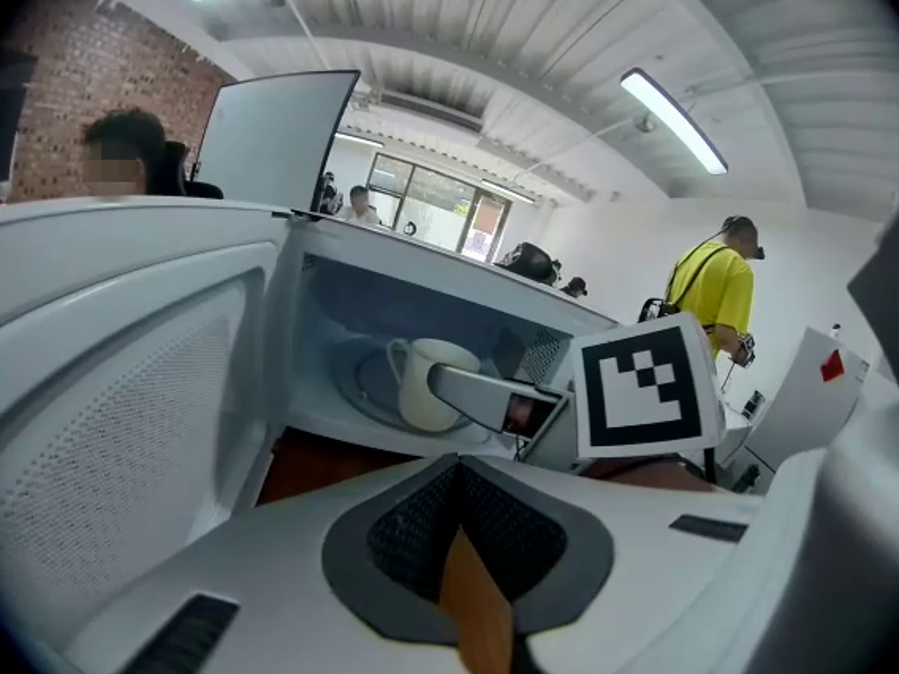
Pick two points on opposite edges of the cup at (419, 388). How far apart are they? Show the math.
True span ≈ 10.8 cm
Edge pixels: (406, 420), (440, 340)
Apparent span = sqrt((440 - 406)^2 + (420 - 340)^2) = 87 px
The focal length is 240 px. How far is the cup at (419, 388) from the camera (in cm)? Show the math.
Depth = focal length * true span / apparent span = 240 * 10.8 / 87 = 29.8 cm
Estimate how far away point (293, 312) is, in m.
0.199
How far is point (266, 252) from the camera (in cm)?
13.6
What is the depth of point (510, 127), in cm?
290.3
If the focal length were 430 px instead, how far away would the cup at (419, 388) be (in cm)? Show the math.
Depth = focal length * true span / apparent span = 430 * 10.8 / 87 = 53.4 cm
